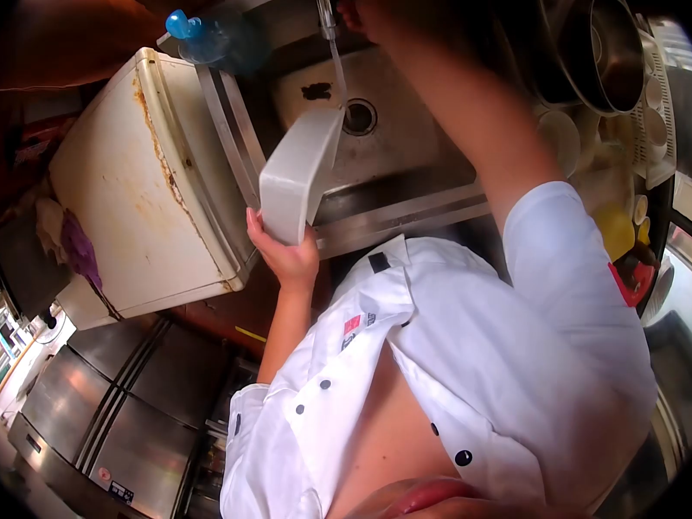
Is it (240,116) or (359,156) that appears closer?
(240,116)

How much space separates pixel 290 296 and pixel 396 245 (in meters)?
0.25

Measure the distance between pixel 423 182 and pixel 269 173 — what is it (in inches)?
22.95

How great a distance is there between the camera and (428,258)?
1.594 feet

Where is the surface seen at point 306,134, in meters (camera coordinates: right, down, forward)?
(-0.062, -0.197, 0.384)

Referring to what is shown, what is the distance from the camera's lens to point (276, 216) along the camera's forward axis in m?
0.38

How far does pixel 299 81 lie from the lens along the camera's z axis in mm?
645

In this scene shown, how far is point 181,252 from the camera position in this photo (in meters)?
0.50

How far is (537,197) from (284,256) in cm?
34.5

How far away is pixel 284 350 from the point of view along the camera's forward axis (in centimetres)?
43.7

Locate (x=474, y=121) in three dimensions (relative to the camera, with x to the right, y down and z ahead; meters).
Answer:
(0.146, -0.152, 0.243)

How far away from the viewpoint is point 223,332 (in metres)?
1.92

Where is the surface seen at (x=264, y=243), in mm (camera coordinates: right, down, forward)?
(-126, -25, 393)

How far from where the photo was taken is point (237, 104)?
47.1 cm

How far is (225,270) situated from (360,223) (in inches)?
12.83

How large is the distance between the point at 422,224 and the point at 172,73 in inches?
27.28

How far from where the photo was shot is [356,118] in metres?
0.71

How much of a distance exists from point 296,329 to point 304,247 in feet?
0.47

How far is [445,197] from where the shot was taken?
576 mm
